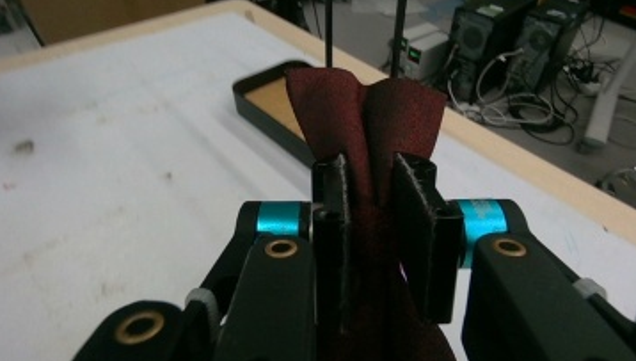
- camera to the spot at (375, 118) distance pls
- I'd say 11.2 cm.
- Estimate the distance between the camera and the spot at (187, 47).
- Around 54.3 cm.
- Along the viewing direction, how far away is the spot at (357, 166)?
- 10.4 cm, roughly.
